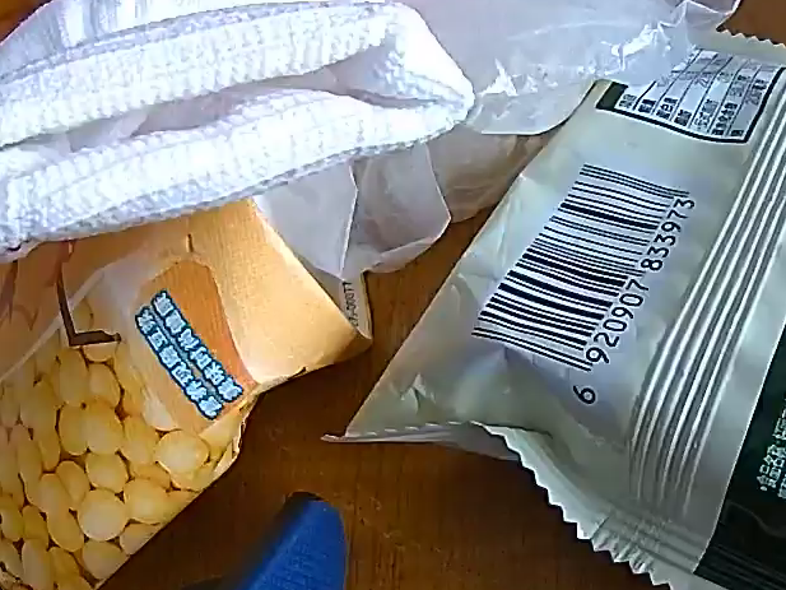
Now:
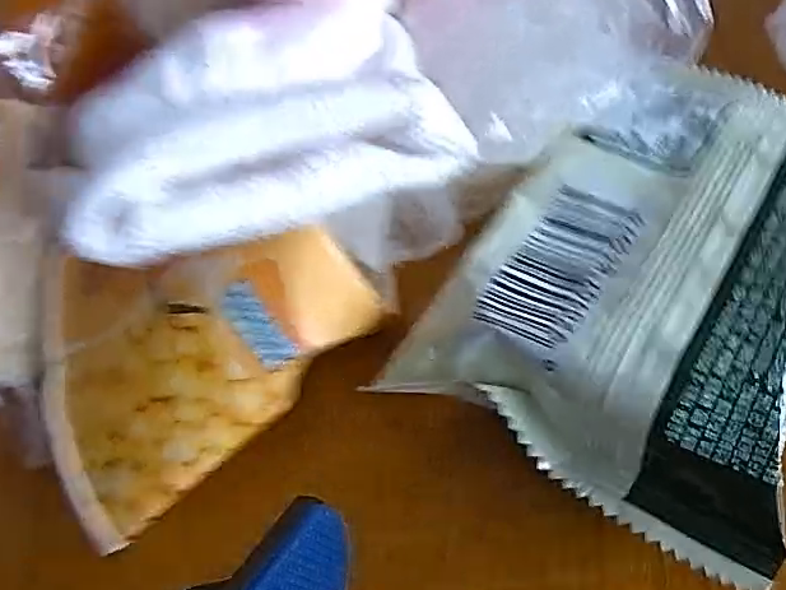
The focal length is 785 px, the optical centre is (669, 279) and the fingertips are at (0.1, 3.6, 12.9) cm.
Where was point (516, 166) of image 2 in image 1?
[522, 139]
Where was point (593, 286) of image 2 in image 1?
[636, 286]
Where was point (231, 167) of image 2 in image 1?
[142, 119]
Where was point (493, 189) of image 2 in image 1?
[491, 174]
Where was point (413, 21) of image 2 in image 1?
out of view
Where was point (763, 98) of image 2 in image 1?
out of view
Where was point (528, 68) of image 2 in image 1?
[534, 14]
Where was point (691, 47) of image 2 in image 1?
[728, 2]
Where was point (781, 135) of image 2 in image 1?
out of view
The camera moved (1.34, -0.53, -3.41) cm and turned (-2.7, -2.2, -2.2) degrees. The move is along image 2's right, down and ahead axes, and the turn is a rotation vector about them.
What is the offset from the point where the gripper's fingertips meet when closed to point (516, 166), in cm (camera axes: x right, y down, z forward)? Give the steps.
Match in image 1: (522, 139)
Lens distortion: small
Without the rotation = (522, 139) rotated by (2.7, 2.2, 2.2) degrees = (558, 96)
Disparity in y = 96 - 166 = -70 px
Pixels from centre = 96 - 279 = -183 px
Depth = (focal length * move down - pixels from centre * move ahead) / disparity = (785 * (-0.53) - (-183) * (-3.41)) / (-70) = (-416.05 - 624.03) / (-70) = -1040.08 / (-70) = 14.9 cm
Right of the camera = (x - centre x) * depth / focal length = (516 - 669) * 14.9 / 785 = -2.9 cm
Down from the camera = (y - centre y) * depth / focal length = (166 - 279) * 14.9 / 785 = -2.1 cm
Offset = (right, down, depth) - fingertips = (-2.9, -2.1, 14.9) - (0.1, 3.6, 12.9) = (-3.0, -5.7, 2.0) cm
Between the fingers? no
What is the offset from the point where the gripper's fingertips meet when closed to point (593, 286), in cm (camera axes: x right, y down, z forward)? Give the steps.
Match in image 1: (636, 286)
Lens distortion: small
Without the rotation = (636, 286) rotated by (2.7, 2.2, 2.2) degrees = (667, 248)
Disparity in x = 667 - 593 = 74 px
Pixels from centre = 667 - 669 = -2 px
Depth = (focal length * move right - pixels from centre * move ahead) / disparity = (785 * 1.34 - (-2) * (-3.41)) / 74 = (1051.9 - 6.82) / 74 = 1045.08 / 74 = 14.1 cm
Right of the camera = (x - centre x) * depth / focal length = (593 - 669) * 14.1 / 785 = -1.4 cm
Down from the camera = (y - centre y) * depth / focal length = (286 - 279) * 14.1 / 785 = 0.1 cm
Offset = (right, down, depth) - fingertips = (-1.4, 0.1, 14.1) - (0.1, 3.6, 12.9) = (-1.5, -3.5, 1.2) cm
Between the fingers? no
